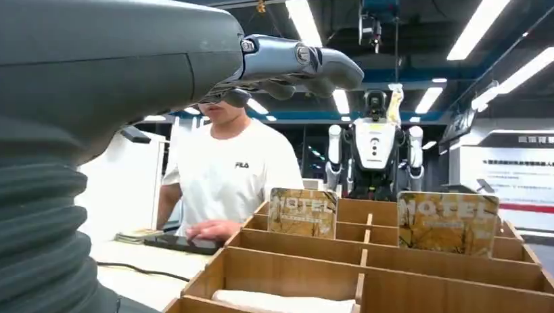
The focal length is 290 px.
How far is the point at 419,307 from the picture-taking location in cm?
16.5

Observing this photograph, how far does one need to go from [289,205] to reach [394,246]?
3.24 inches

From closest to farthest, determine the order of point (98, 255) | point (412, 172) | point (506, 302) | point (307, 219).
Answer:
point (506, 302)
point (307, 219)
point (98, 255)
point (412, 172)

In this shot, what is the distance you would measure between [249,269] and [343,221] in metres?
0.093

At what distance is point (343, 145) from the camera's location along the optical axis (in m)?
2.158

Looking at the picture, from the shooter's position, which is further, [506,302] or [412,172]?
[412,172]

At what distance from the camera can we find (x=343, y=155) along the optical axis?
2156mm

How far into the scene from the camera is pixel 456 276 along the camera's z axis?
0.177 meters

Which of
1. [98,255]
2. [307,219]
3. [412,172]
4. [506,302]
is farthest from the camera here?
[412,172]

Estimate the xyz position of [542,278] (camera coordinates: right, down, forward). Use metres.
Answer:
(0.148, 0.068, 0.159)

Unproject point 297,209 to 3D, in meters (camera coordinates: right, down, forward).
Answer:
(0.016, 0.040, 0.218)

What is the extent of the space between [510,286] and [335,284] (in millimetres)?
102

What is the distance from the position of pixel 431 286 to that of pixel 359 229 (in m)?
0.065

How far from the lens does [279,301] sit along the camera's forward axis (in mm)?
172

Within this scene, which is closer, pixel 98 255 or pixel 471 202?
pixel 471 202

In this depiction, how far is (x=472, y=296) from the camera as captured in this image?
157 millimetres

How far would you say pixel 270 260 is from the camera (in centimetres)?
19.4

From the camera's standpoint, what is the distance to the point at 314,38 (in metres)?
3.101

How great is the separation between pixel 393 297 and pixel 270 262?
0.256ft

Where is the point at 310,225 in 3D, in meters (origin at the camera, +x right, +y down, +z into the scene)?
(0.024, 0.051, 0.214)

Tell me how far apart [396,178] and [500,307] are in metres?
2.010

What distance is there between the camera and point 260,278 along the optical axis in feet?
0.637
